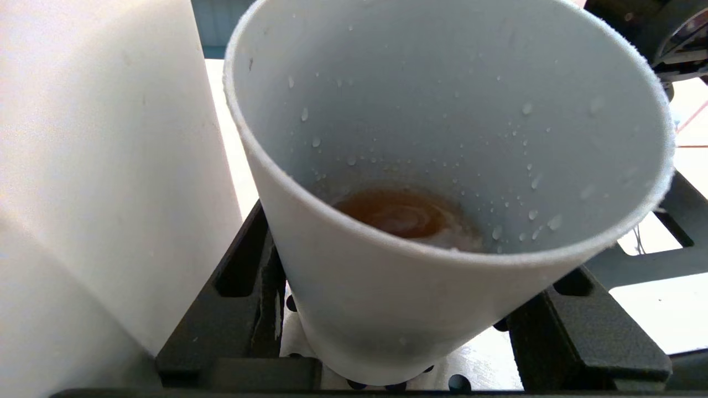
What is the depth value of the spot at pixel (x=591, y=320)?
3.0 inches
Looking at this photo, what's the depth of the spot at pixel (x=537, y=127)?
3.7 inches
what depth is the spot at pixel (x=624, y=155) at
2.7 inches
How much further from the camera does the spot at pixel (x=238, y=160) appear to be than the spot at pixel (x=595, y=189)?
8.8 inches
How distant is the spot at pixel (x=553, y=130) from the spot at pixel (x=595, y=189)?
0.9 inches
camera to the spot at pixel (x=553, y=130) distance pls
3.5 inches
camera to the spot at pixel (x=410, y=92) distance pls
4.4 inches
